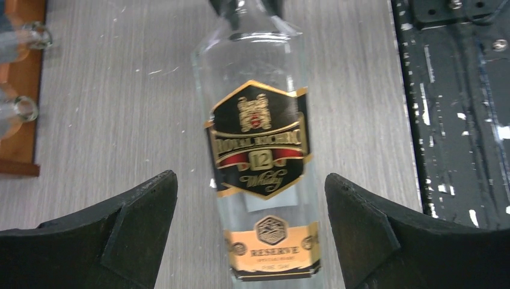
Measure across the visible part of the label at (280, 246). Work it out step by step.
Real size ≈ 5.6 cm
Endpoints: (227, 250), (319, 244)
Size in pixels = √((319 − 227)² + (250 − 244)²) = 92 px
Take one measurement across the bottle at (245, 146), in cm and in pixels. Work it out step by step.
Real size ≈ 6.1 cm
Endpoints: (208, 150), (310, 141)
Size in pixels = √((310 − 208)² + (150 − 141)²) = 102 px
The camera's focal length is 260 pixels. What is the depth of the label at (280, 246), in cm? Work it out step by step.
Depth = focal length × real size / size in pixels = 260 × 5.6 / 92 = 15.8 cm
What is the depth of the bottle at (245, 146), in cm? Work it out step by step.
Depth = focal length × real size / size in pixels = 260 × 6.1 / 102 = 15.5 cm
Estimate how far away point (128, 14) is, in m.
0.335
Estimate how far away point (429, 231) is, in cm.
6.4
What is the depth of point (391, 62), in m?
0.254
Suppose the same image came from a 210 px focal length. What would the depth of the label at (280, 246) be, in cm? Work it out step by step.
Depth = focal length × real size / size in pixels = 210 × 5.6 / 92 = 12.8 cm
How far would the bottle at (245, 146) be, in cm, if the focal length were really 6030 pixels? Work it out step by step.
Depth = focal length × real size / size in pixels = 6030 × 6.1 / 102 = 360.6 cm
